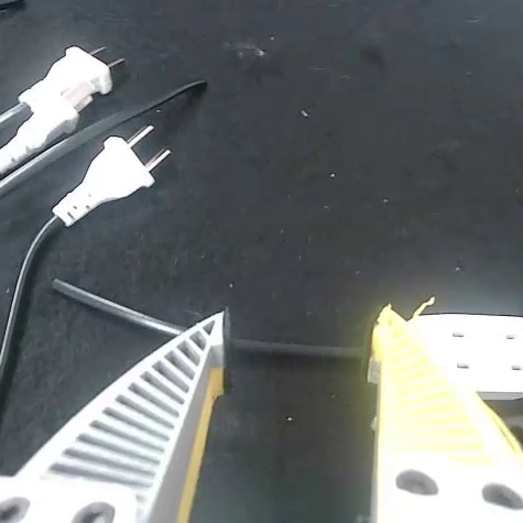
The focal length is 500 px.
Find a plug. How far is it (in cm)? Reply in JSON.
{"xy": [117, 173], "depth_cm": 20.9}
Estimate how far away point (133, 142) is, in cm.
23.9
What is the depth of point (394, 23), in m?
0.338
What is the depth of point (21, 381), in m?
0.175
